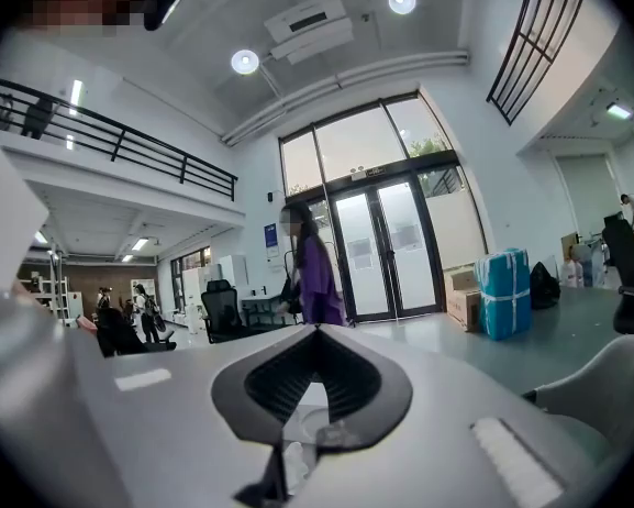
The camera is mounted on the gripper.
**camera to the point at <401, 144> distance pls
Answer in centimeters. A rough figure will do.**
247 centimeters.

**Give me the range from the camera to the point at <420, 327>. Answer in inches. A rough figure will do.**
80 inches.

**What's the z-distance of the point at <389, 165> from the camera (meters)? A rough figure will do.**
2.54 meters.

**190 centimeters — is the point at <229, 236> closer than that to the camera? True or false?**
False.

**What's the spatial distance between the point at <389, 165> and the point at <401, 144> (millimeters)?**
520 millimeters.

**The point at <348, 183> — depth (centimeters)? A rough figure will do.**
282 centimeters.

